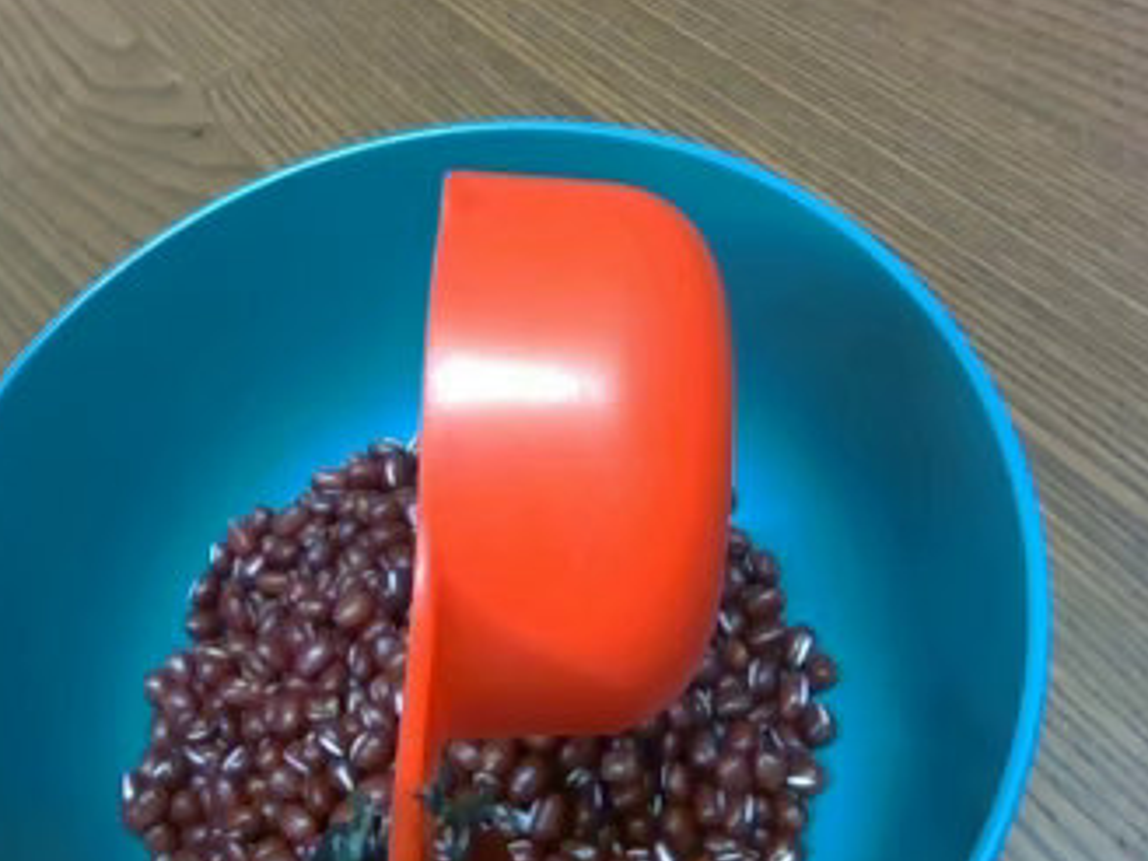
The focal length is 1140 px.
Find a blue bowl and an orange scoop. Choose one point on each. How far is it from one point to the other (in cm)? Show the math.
Blue bowl: pixel (222, 369), depth ≈ 22.3 cm
Orange scoop: pixel (579, 330), depth ≈ 10.3 cm
Gap across the image ≈ 5.6 cm
Depth gap = 22.3 − 10.3 = 12.0 cm
Total distance = √(gap across the image² + depth gap²) = √(5.6² + 12.0²) = 13.2 cm
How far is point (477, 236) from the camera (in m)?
0.108
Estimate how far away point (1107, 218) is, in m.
0.285
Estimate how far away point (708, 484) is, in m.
0.104
